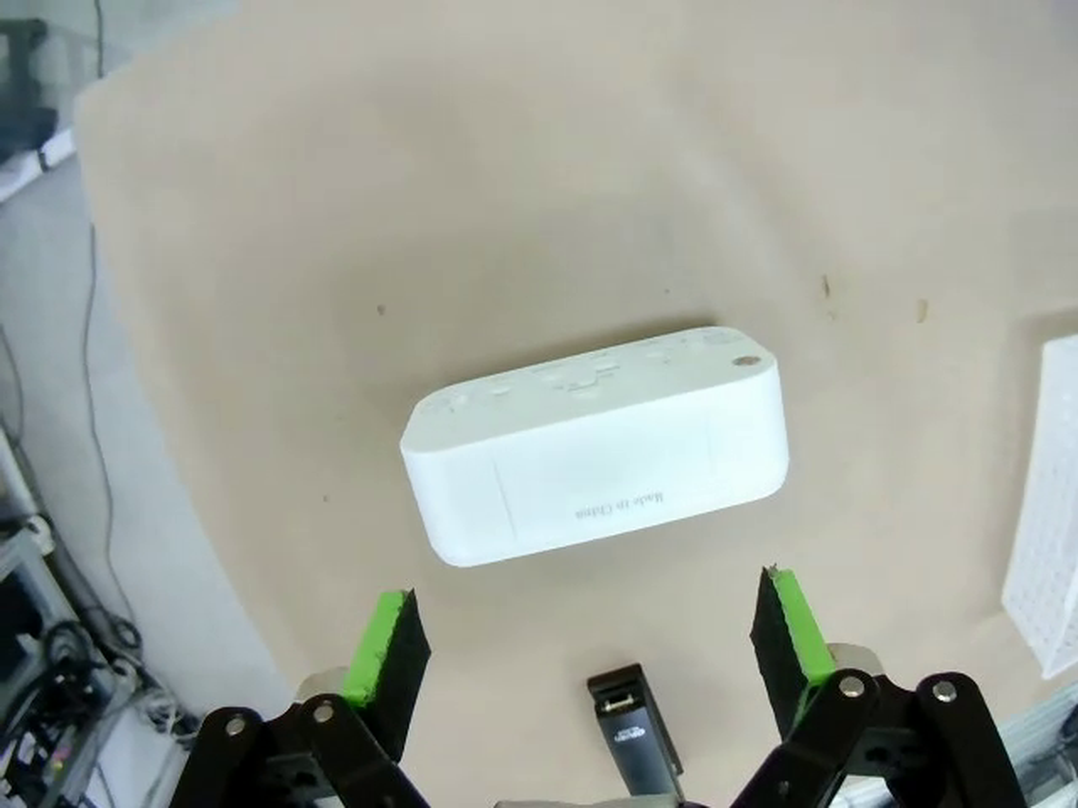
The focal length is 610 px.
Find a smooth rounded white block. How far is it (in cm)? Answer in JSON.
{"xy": [598, 446], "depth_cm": 19.6}
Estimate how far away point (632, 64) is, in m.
0.214
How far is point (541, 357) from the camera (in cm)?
25.8
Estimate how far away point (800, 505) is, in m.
0.290
